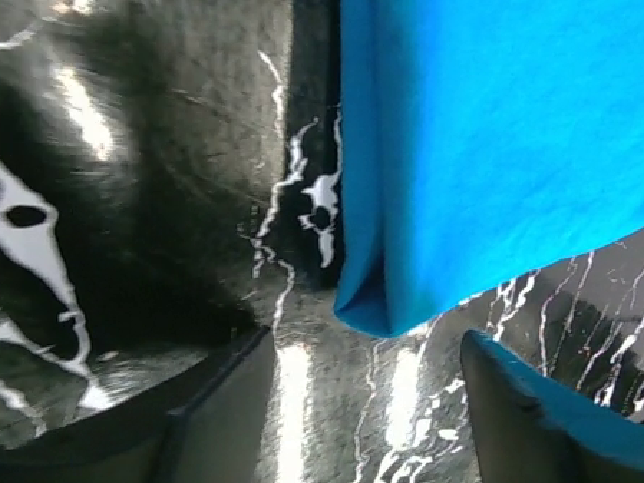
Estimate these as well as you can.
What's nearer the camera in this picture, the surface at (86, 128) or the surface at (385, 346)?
The surface at (86, 128).
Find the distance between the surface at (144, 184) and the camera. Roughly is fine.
Around 119 mm.
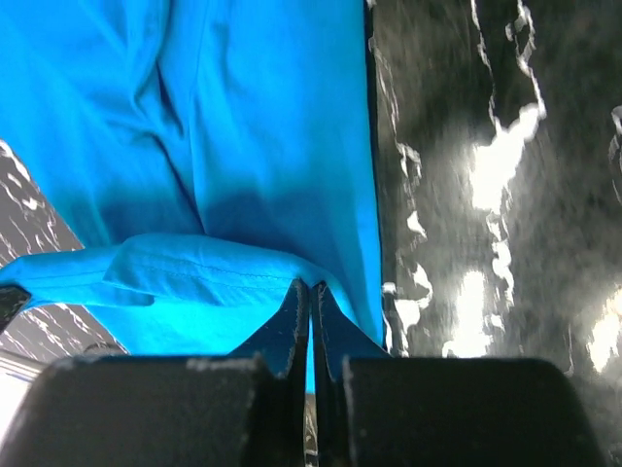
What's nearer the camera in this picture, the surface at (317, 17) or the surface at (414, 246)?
The surface at (317, 17).
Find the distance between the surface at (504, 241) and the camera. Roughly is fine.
Around 164 mm.
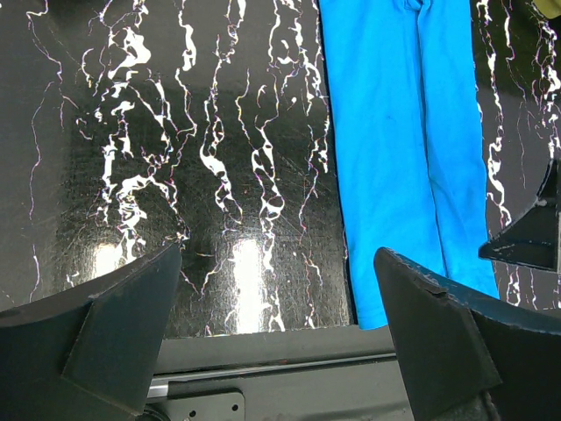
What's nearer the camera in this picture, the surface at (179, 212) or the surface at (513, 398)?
The surface at (513, 398).
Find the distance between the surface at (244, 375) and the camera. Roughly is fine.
Around 346 mm.
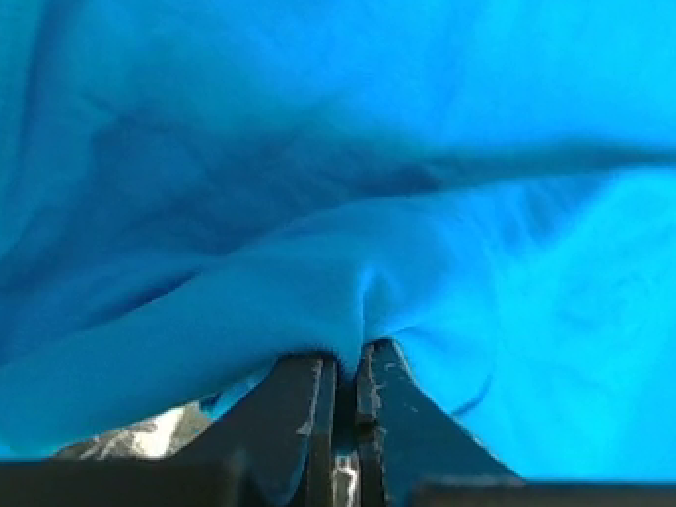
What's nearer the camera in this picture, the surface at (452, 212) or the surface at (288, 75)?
The surface at (288, 75).
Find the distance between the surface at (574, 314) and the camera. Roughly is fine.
Around 331 mm.
